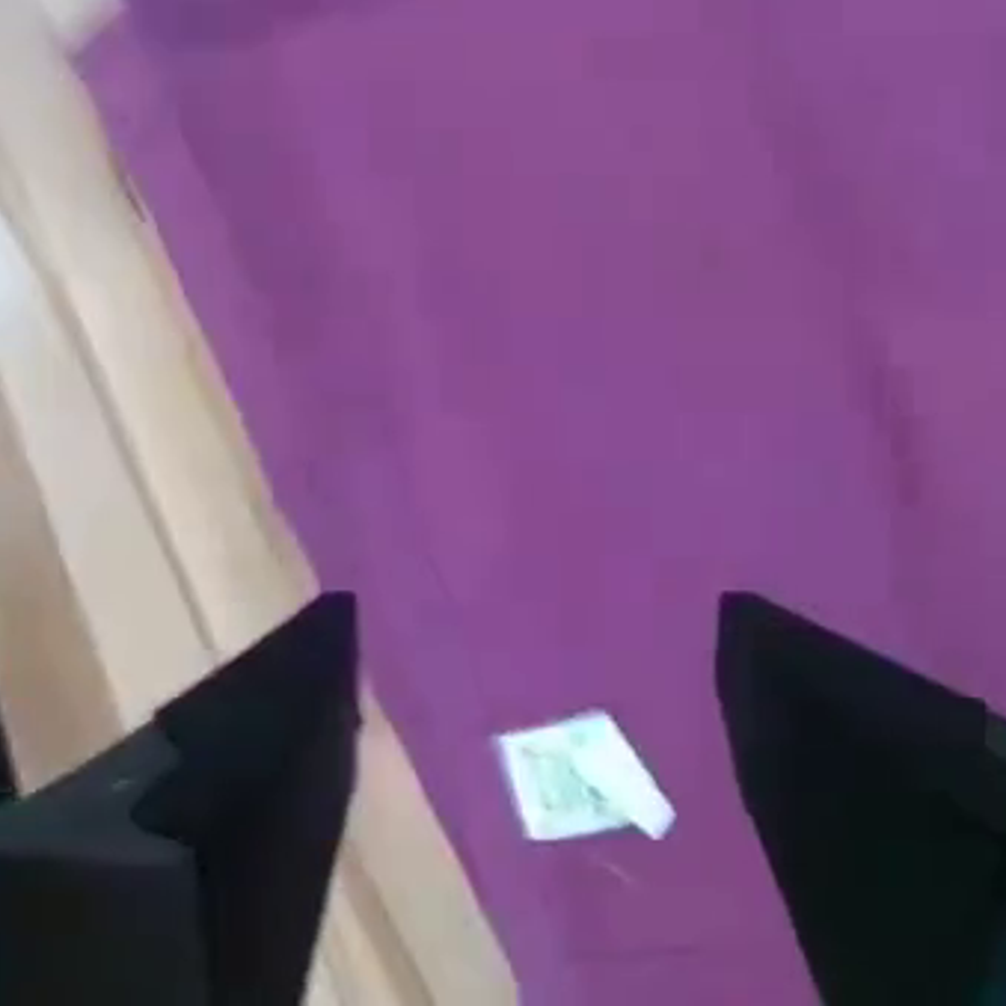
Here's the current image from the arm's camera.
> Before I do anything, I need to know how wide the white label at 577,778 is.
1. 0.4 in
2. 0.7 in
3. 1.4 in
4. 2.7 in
3.
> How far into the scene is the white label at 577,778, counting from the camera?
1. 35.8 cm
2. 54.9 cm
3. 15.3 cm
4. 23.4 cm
4.
